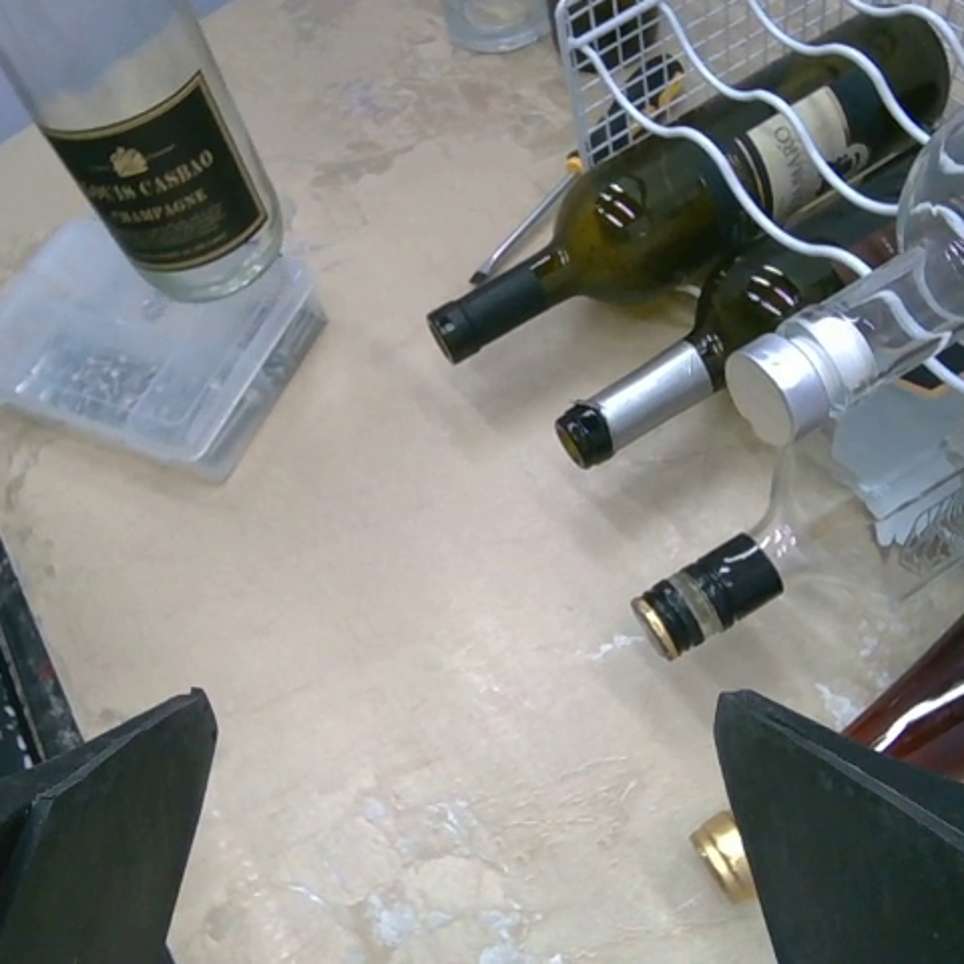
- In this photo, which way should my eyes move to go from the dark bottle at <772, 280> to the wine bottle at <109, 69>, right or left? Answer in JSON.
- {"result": "left"}
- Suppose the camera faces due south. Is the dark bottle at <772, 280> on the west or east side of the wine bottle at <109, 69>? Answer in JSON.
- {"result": "west"}
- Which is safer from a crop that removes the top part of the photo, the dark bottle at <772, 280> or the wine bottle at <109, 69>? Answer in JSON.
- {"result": "the dark bottle"}
